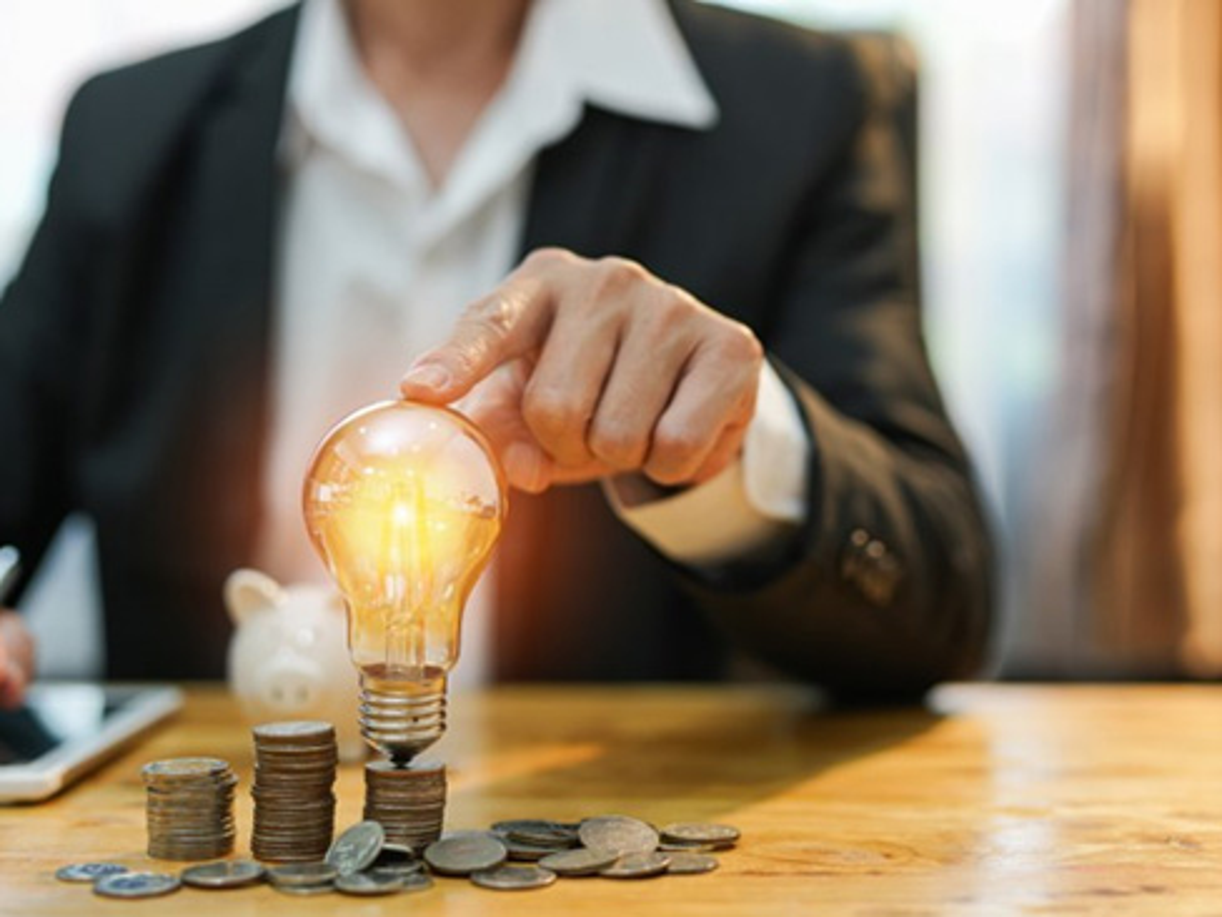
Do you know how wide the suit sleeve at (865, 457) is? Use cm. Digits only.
14.3
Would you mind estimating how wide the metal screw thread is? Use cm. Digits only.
2.6
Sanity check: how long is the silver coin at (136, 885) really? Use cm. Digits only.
2.6
